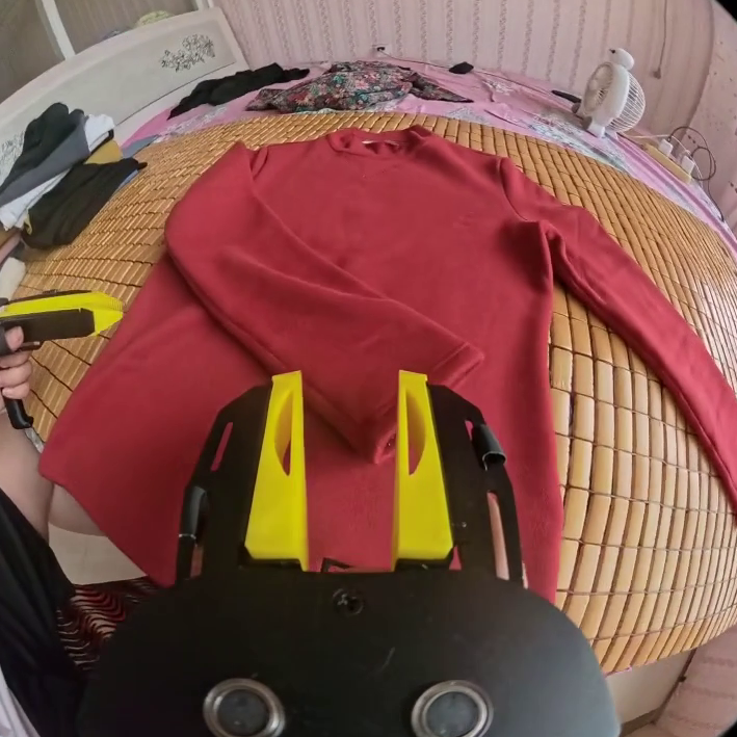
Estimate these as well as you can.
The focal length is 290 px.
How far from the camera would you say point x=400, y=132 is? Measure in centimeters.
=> 45.3
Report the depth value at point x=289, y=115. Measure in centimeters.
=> 60.5
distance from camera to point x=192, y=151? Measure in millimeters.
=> 562
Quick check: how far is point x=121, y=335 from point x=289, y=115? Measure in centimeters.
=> 73.5
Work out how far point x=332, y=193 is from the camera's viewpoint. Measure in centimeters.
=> 38.2
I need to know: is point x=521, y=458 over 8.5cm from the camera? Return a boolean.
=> true
